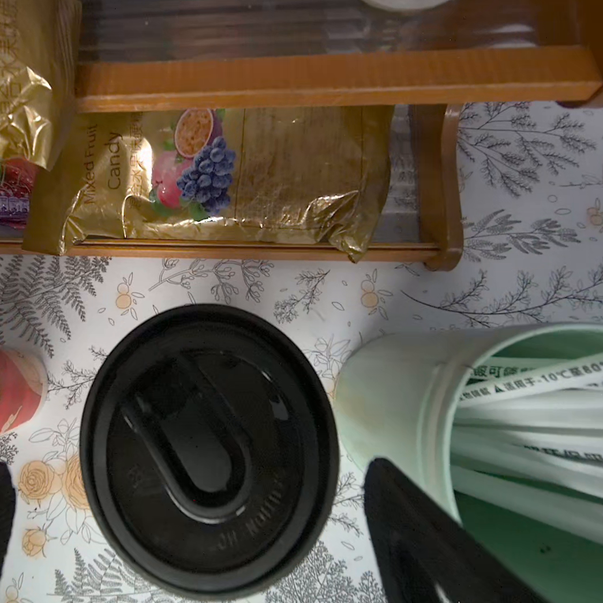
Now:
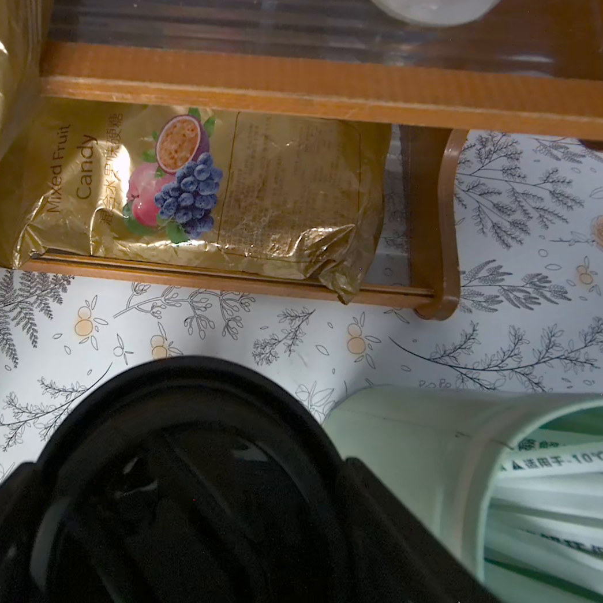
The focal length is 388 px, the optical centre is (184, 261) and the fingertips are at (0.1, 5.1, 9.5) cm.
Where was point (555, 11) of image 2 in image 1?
out of view
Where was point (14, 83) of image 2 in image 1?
[57, 110]
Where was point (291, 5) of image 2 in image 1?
[289, 3]
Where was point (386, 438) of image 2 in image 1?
[384, 375]
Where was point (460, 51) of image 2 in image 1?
[441, 30]
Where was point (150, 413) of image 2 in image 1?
[167, 344]
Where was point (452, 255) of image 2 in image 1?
[455, 210]
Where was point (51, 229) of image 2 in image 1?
[89, 218]
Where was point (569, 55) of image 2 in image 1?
[543, 21]
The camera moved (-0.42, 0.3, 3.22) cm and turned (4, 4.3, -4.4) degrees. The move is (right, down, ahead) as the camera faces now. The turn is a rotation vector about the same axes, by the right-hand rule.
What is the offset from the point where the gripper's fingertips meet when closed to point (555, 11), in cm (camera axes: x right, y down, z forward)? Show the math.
In image 1: out of view, so can't triangulate
Depth by eye ≈ 15.5 cm
Right of the camera ≈ 14.8 cm
Down from the camera ≈ -9.4 cm
From the fingertips = (right, down, depth) - fingertips = (14.8, -9.4, 15.5) - (0.1, 5.1, 9.5) = (14.7, -14.5, 6.0) cm
Between the fingers? no
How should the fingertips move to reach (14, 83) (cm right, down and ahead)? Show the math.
In image 1: (57, 110)
Lens distortion: small
With the camera's turn undone = (57, 110) rotated by (-4, -4.3, 4.4) degrees = (39, 127)
Disparity in y = 127 - 83 = 44 px
Pixels from centre = 127 - 261 = -134 px
Depth = (focal length * move down - pixels from centre * move ahead) / disparity = (388 * 0.3 - (-134) * 3.22) / 44 = (116.4 - (-431.48)) / 44 = 547.88 / 44 = 12.5 cm
Right of the camera ≈ -5.5 cm
Down from the camera ≈ -5.3 cm
From the fingertips = (right, down, depth) - fingertips = (-5.5, -5.3, 12.5) - (0.1, 5.1, 9.5) = (-5.6, -10.4, 3.0) cm
Between the fingers? no
